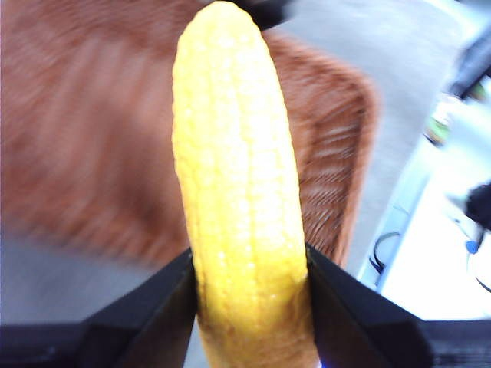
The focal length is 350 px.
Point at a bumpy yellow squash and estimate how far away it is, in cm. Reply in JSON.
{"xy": [238, 192], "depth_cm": 9.7}
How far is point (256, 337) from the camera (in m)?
0.103
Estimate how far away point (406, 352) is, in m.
0.061
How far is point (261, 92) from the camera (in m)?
0.100
